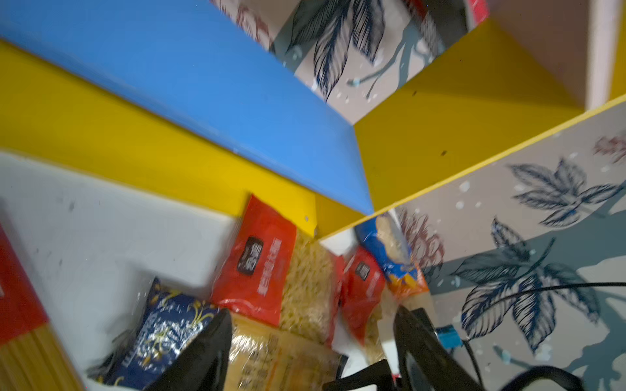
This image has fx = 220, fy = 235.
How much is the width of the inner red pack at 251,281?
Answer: 3.3 inches
